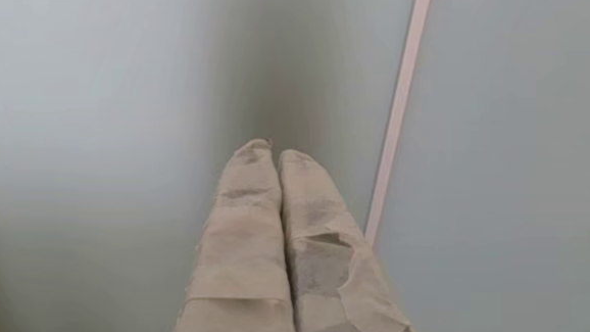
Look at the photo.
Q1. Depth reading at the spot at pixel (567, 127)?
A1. The image puts the spot at pixel (567, 127) at a depth of 624 millimetres.

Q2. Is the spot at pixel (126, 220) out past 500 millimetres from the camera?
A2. yes

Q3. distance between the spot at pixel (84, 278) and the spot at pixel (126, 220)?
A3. From the spot at pixel (84, 278) to the spot at pixel (126, 220) it is 109 millimetres.

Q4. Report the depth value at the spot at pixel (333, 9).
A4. The camera's distance to the spot at pixel (333, 9) comes out to 552 millimetres.

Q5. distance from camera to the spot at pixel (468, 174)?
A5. In this image, the depth of the spot at pixel (468, 174) is roughly 654 millimetres.

